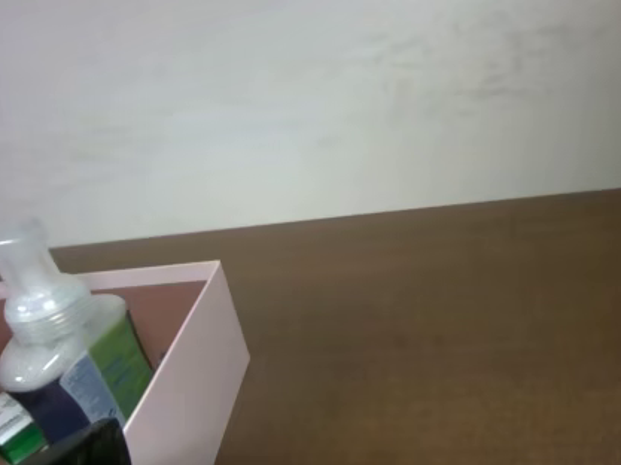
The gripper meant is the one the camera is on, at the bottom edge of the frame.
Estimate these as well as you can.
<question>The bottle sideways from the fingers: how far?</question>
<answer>About 15.4 centimeters left.</answer>
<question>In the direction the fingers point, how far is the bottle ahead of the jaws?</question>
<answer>Something like 13.8 centimeters.</answer>
